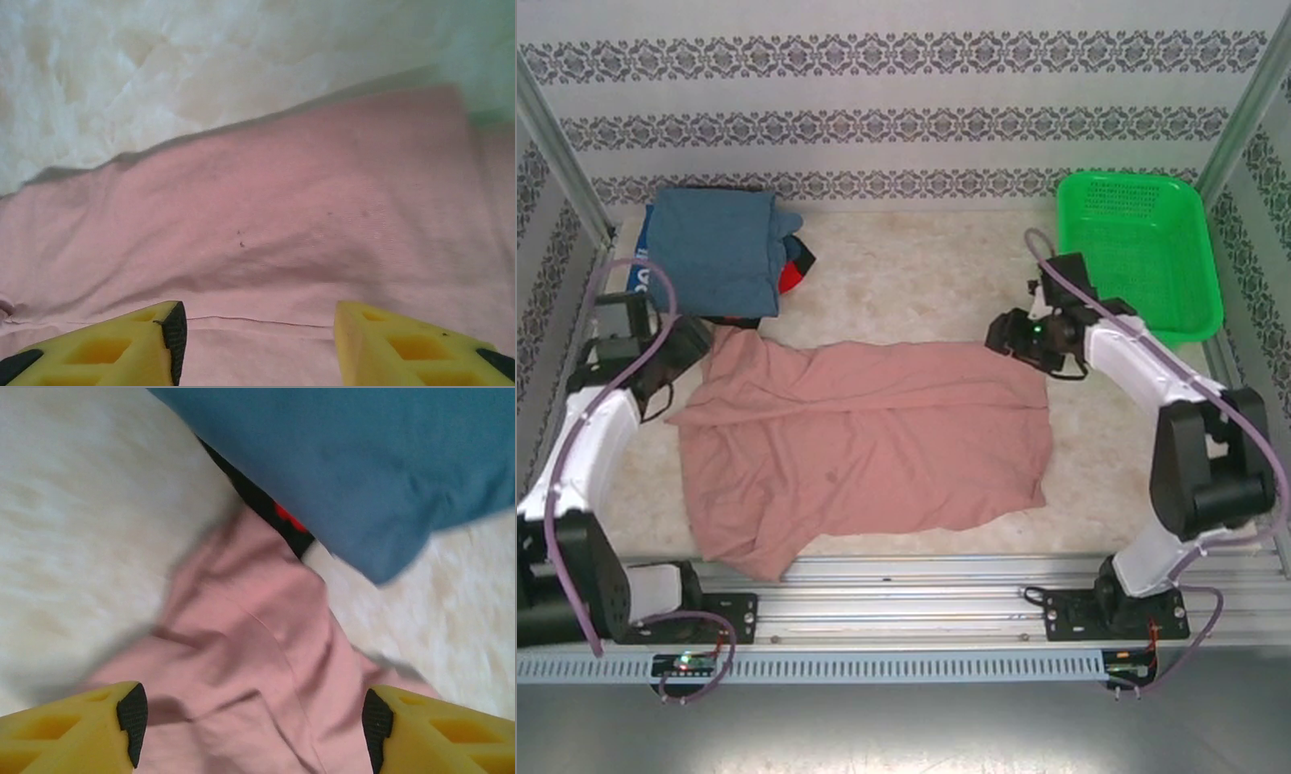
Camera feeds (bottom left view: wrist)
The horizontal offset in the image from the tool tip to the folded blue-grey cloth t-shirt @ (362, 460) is 68 mm right.
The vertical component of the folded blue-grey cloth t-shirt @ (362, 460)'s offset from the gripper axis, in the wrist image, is 54 mm up.
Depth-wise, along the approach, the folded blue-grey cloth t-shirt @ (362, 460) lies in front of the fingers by 144 mm.
